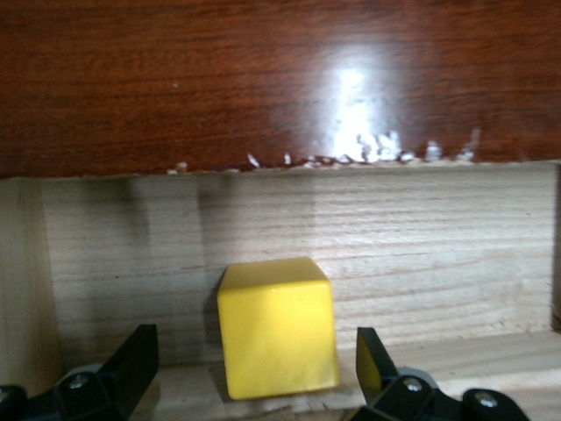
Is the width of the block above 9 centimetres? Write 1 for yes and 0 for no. 0
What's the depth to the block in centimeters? 14.6 centimetres
